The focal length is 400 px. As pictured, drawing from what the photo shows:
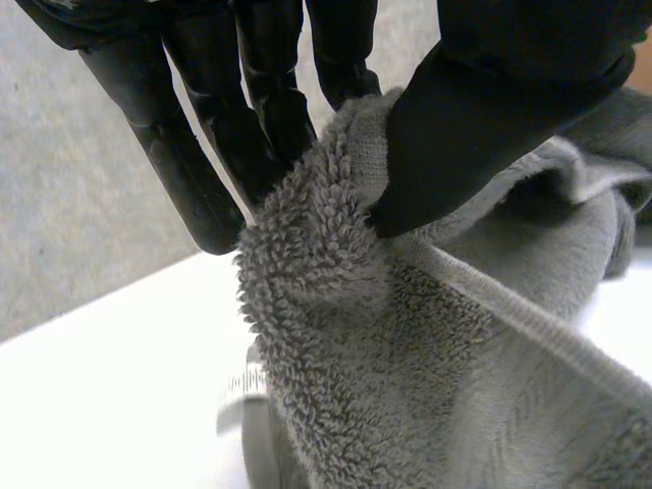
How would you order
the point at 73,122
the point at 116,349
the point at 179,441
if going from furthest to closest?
the point at 73,122, the point at 116,349, the point at 179,441

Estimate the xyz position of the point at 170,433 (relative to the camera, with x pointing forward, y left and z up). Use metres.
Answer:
(0.354, 0.139, -0.166)

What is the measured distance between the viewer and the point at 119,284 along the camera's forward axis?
2.116 ft

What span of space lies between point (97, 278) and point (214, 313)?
0.268 metres

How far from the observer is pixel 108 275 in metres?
0.635

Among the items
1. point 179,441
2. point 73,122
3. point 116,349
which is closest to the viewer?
point 179,441

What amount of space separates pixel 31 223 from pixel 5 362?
0.629 feet

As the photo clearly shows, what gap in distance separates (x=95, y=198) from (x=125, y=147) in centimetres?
9.1

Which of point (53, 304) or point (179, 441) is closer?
point (179, 441)

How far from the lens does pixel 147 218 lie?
65.2 cm

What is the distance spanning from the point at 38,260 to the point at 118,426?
13.37 inches

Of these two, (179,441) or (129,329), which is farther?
(129,329)

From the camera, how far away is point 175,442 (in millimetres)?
345

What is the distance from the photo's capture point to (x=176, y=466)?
0.327 m

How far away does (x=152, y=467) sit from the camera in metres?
0.333

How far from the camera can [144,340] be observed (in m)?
0.475

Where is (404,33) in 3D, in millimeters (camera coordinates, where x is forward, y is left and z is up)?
(867, -170, 469)

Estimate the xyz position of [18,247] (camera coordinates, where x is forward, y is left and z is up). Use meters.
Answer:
(0.567, 0.441, 0.001)

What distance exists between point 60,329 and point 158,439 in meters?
0.317

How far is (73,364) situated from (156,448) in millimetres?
203

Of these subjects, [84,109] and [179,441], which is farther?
[84,109]

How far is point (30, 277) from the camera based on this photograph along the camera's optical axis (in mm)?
580

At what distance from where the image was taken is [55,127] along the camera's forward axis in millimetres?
566
